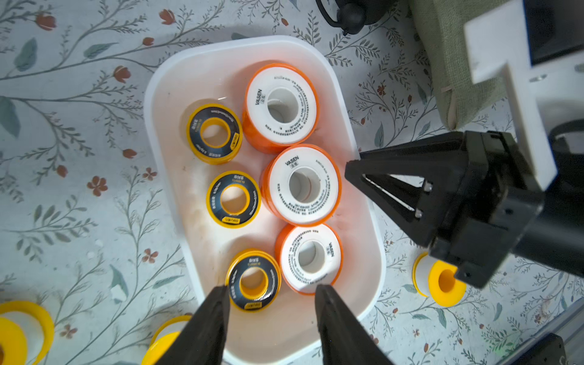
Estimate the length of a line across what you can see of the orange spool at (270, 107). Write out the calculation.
Actual size: about 7.0 cm
Endpoints: (243, 104), (319, 114)
Size in pixels = sqrt((319 - 243)^2 + (114 - 104)^2) = 77 px
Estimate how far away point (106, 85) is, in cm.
19.9
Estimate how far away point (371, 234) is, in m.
0.195
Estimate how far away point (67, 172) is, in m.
0.189
